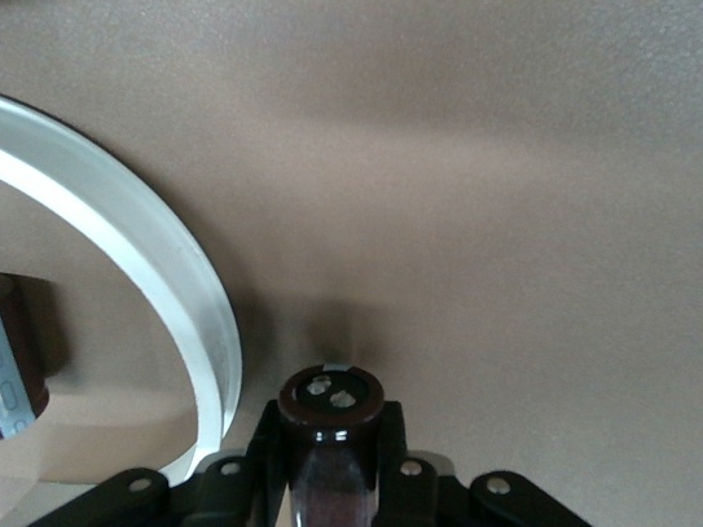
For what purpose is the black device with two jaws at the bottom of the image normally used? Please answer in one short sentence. It is normally used to grasp and hold objects.
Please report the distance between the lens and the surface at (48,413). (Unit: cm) 18.9cm
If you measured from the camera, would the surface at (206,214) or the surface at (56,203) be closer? The surface at (56,203)
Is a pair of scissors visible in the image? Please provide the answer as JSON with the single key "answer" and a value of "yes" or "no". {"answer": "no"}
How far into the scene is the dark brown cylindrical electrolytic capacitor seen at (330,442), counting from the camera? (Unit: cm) 12.9cm
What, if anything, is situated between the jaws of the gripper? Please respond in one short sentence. A dark brown cylindrical component with two metal terminals on its top is situated between the jaws.
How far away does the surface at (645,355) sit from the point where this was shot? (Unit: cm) 15.3cm
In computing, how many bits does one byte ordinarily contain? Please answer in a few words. Eight bits.
